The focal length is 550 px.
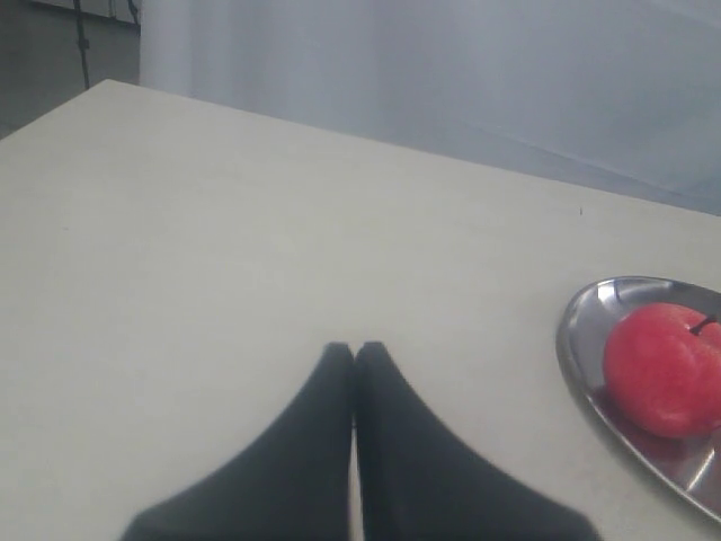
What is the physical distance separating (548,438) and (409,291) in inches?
5.82

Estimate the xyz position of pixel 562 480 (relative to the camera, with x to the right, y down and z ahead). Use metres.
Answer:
(0.115, 0.132, 0.316)

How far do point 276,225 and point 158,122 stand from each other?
225mm

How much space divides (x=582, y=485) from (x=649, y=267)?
0.303 m

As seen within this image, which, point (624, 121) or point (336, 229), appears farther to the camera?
point (624, 121)

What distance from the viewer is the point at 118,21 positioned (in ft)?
11.031

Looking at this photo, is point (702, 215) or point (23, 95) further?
point (23, 95)

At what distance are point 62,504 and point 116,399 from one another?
6.1cm

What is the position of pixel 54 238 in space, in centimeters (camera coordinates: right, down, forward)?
(-22.4, -0.5, 41.3)

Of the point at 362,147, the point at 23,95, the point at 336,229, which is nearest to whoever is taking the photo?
the point at 336,229

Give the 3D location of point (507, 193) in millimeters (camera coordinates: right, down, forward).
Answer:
(168, -59, 626)

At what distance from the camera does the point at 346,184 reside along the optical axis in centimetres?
56.5

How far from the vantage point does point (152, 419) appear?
0.302 meters

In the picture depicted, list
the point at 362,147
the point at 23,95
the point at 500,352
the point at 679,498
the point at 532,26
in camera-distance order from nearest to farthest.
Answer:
the point at 679,498
the point at 500,352
the point at 362,147
the point at 532,26
the point at 23,95

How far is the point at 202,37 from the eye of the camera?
0.945 metres

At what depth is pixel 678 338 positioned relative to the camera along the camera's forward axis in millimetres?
328

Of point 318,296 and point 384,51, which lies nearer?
point 318,296

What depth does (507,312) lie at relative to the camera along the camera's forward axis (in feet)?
1.434

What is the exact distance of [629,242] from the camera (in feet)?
1.912

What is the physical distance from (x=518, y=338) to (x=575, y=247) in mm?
179

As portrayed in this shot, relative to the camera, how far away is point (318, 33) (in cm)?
96.2

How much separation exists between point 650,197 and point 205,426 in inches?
39.75

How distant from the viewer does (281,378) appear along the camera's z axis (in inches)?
13.36
